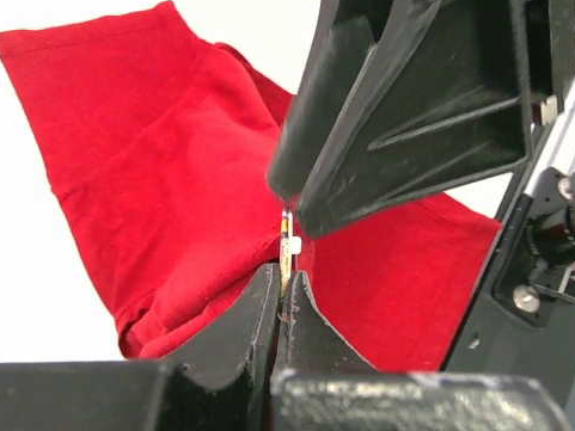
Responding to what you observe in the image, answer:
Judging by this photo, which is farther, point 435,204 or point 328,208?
point 435,204

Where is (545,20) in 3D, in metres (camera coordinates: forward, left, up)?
(0.140, -0.078, 0.059)

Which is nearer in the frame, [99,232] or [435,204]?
[99,232]

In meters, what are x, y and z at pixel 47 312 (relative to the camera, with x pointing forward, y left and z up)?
(0.393, 0.201, -0.081)

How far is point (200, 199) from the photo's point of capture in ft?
1.502

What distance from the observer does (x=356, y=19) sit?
0.176m

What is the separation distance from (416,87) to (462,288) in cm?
38.9

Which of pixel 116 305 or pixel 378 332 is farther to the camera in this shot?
pixel 378 332

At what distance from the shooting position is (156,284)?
42.1 centimetres

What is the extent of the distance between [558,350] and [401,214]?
0.225m

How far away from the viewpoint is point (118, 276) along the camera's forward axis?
0.416 m

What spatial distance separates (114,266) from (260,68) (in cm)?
26.7

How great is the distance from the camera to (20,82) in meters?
0.457

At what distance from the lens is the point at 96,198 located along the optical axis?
0.435 meters

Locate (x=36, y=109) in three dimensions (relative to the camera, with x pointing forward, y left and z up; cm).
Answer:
(45.2, 23.9, 10.1)

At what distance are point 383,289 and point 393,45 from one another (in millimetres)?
359

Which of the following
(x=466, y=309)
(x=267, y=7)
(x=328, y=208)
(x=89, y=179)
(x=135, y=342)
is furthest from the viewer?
(x=267, y=7)

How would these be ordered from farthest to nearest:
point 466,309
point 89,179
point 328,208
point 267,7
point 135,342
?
1. point 267,7
2. point 466,309
3. point 89,179
4. point 135,342
5. point 328,208

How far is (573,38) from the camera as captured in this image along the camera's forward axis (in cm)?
14.5

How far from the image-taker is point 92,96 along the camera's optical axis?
0.469 metres

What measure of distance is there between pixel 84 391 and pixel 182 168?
0.445m

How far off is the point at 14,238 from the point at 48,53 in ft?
0.636

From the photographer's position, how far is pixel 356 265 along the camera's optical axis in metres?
0.472
